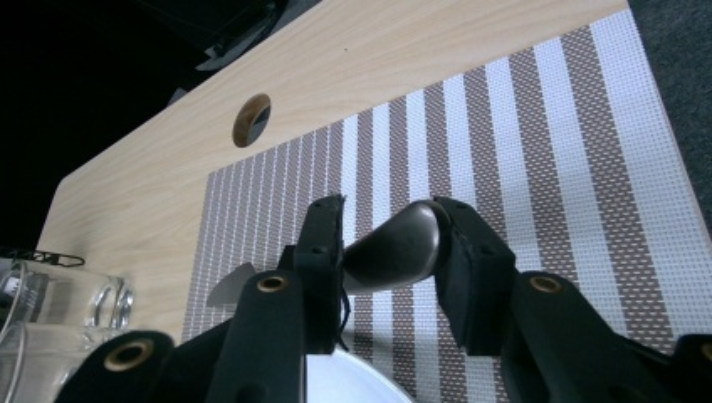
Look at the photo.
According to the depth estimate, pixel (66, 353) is 24.8 centimeters from the camera.
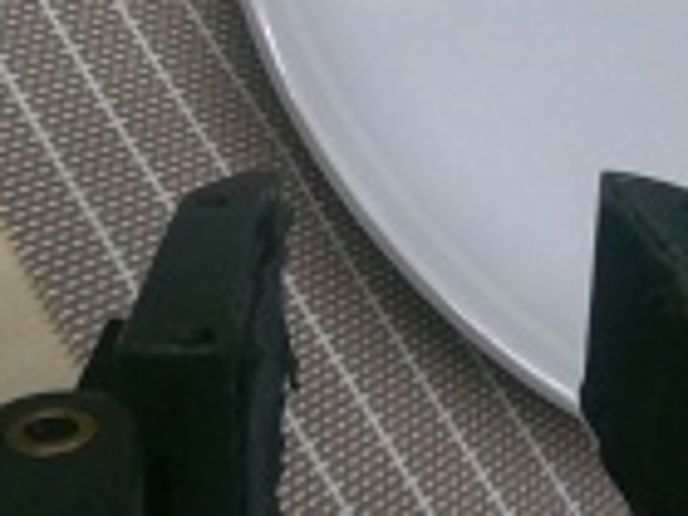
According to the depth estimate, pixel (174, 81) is 18.5 centimeters from the camera.
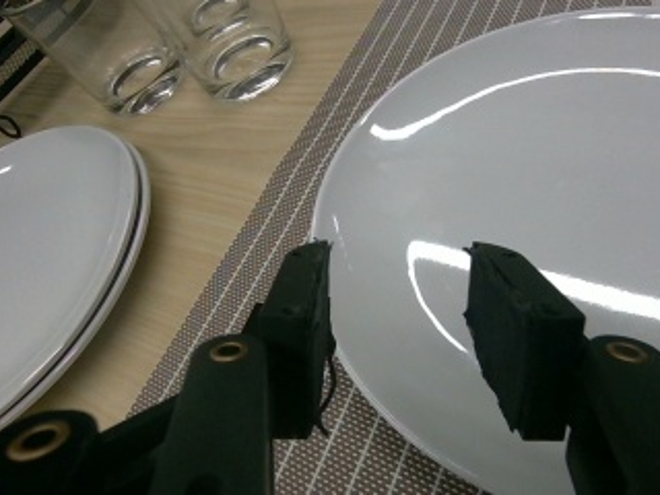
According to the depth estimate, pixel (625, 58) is 18.0 centimeters from the camera.
